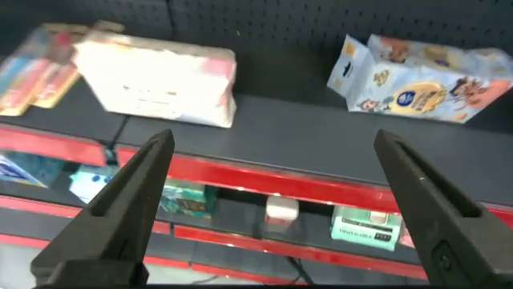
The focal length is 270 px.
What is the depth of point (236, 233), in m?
0.74
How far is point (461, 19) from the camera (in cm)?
46.4
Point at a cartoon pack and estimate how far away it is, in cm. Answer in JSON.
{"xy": [410, 79], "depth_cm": 37.0}
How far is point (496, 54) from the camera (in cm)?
37.7
